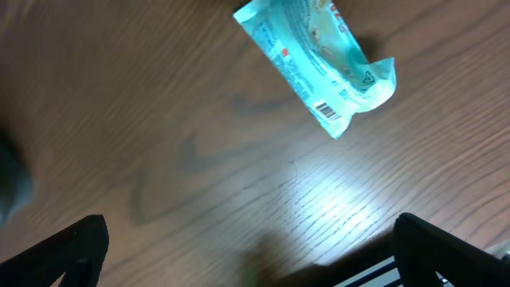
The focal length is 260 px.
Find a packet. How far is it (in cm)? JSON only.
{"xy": [343, 86], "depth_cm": 17.5}
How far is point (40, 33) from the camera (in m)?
0.239
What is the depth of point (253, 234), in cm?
27.5
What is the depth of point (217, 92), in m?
0.234
